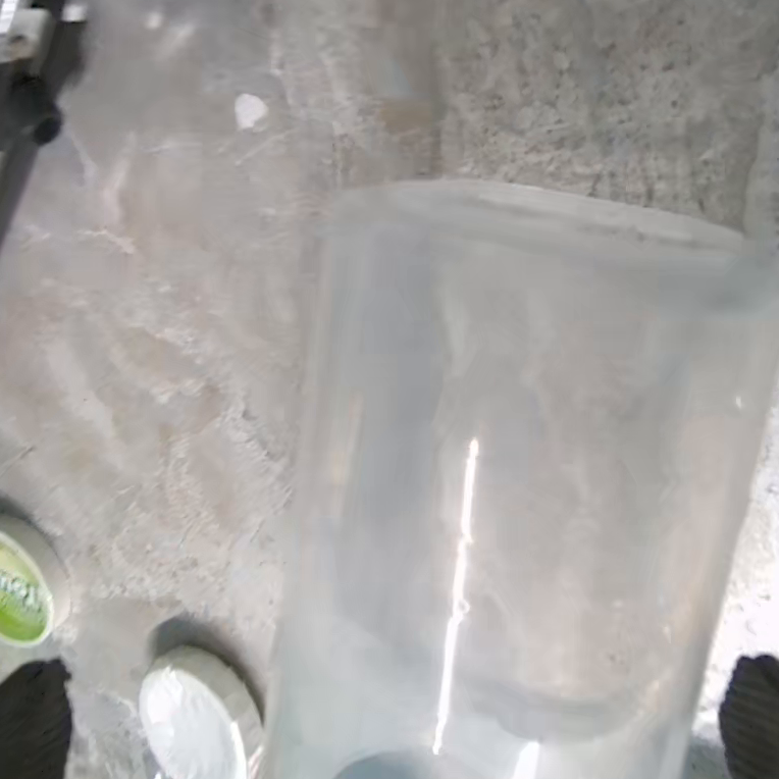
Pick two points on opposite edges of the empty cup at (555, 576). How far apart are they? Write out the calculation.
Actual span ≈ 10.8 cm
Opposite edges: (294, 544), (723, 598)
Span in pixels = √((723 - 294)² + (598 - 544)²) = 432 px
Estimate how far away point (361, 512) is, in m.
0.180
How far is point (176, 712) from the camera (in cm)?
22.4
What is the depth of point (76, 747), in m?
0.269
